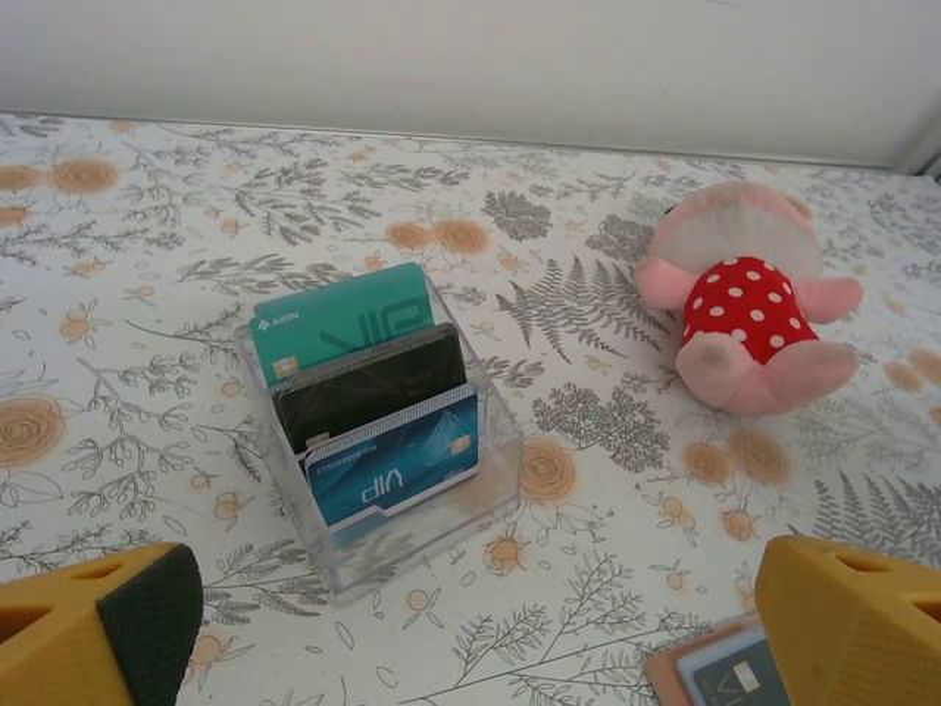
Where is the wallet @ [691, 680] relative to my fingertips, in my own frame?
Right: 3.9 in / down: 6.8 in / forward: 4.0 in.
Do you know how far the fingertips are from the red dotted dress @ [743, 308]?
12.4 in.
